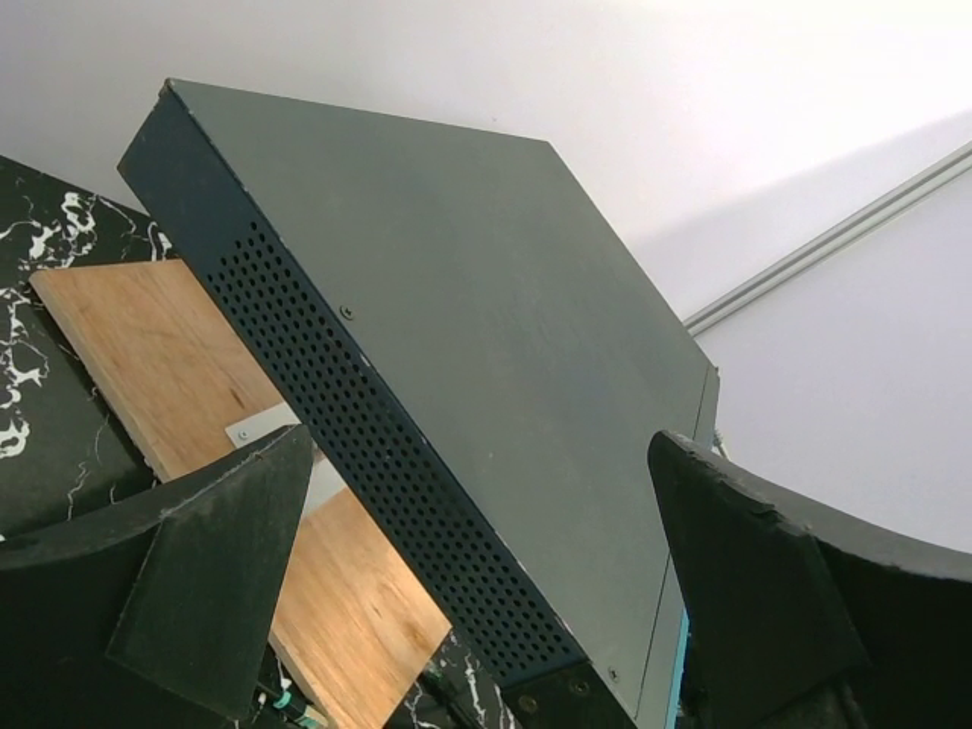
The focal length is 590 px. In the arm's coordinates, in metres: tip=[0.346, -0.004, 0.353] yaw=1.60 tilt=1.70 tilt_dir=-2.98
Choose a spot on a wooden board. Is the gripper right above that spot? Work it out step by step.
Wooden board: pixel (359, 626)
Going straight down, the gripper lands at: (383, 511)
Offset right in the image ≈ 0.192 m (measured in the arm's xy plane; from this camera angle, the point appears left of the landing spot)
Offset up in the image ≈ 0.142 m (measured in the arm's xy plane; from this camera angle, the point appears below the landing spot)
Image right, in the arm's axes = (cos(yaw), sin(yaw)) = (cos(1.60), sin(1.60)) = (-0.029, 1.000)
Image up, in the arm's axes = (-sin(yaw), cos(yaw)) = (-1.000, -0.029)
Move = offset right · image right + offset up · image up = 0.192 · (-0.029, 1.000) + 0.142 · (-1.000, -0.029) = (-0.148, 0.188) m
New position = tip + move = (0.346, -0.004) + (-0.148, 0.188) = (0.198, 0.184) m
Length of the move = √((-0.148)² + 0.188²) = 0.239 m
Lined up (within 0.02 m)? 0.239 ≥ 0.02, so no
